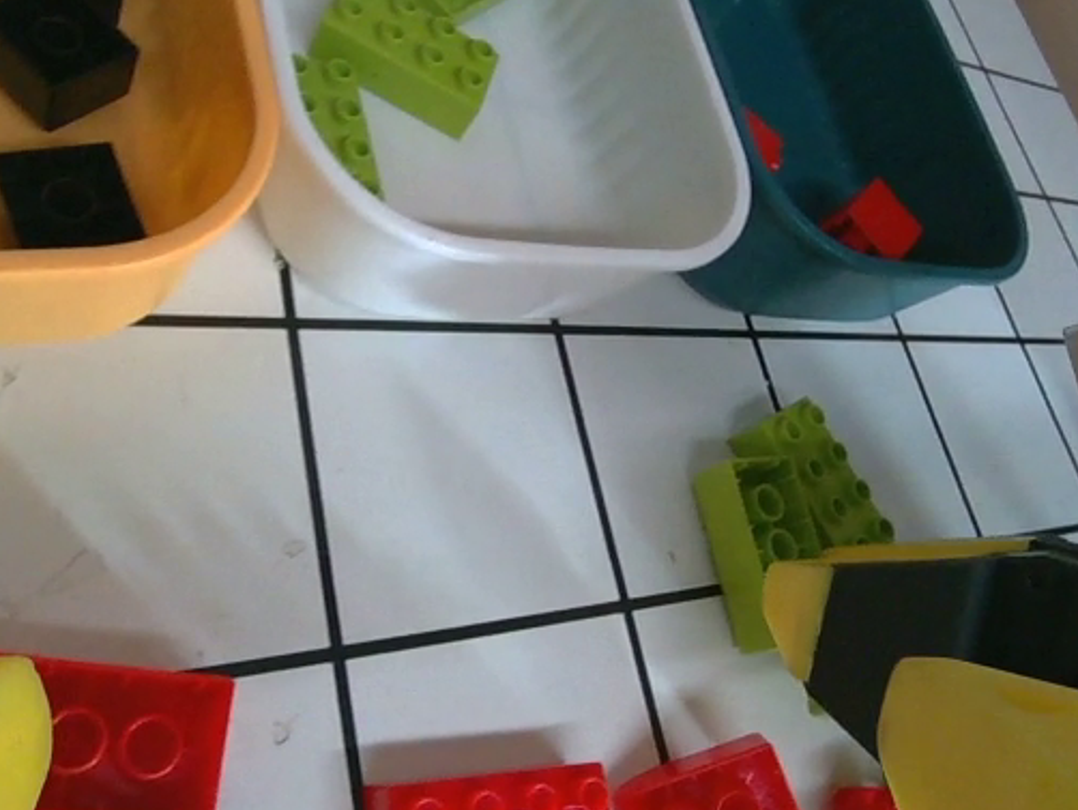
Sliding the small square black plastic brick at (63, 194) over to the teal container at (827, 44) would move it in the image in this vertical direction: up.
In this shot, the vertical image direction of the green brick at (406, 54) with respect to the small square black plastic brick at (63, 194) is up.
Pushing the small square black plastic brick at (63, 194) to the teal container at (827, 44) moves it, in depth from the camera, farther
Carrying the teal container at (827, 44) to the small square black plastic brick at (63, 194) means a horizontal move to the left in the frame.
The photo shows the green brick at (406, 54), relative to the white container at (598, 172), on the left.
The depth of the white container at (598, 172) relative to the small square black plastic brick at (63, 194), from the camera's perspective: farther.
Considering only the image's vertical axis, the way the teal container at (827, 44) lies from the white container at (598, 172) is up.
